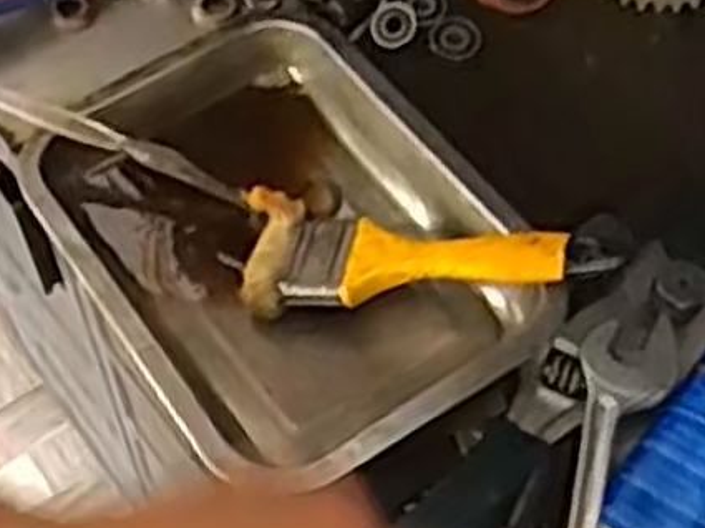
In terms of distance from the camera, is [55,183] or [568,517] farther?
[55,183]

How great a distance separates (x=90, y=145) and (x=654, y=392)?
1.020ft

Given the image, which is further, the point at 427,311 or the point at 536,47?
the point at 536,47

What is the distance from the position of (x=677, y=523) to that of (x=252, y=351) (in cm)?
21.6

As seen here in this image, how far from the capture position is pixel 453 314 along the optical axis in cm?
64.0

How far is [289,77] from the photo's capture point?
720 mm

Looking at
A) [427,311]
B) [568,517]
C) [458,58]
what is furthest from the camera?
[458,58]

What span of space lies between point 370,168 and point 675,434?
0.214 m

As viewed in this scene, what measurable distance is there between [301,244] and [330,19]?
16.4 cm

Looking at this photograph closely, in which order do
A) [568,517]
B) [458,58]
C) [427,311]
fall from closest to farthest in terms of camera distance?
1. [568,517]
2. [427,311]
3. [458,58]

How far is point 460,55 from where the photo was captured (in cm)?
73.8

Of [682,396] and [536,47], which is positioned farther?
[536,47]

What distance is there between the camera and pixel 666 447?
1.973 feet

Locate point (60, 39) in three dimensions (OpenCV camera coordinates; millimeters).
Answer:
(-173, -133, 752)

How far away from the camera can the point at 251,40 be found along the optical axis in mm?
701

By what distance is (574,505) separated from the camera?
57.9 centimetres

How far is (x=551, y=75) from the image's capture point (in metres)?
0.735

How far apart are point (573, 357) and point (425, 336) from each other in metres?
0.073

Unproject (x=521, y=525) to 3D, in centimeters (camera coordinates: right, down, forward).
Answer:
(7.7, 12.0, 58.5)

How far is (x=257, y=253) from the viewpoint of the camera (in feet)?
2.090

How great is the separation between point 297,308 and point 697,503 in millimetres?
211

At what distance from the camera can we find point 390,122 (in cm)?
66.0

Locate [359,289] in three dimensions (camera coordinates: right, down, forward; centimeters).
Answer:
(0.3, 1.2, 61.4)
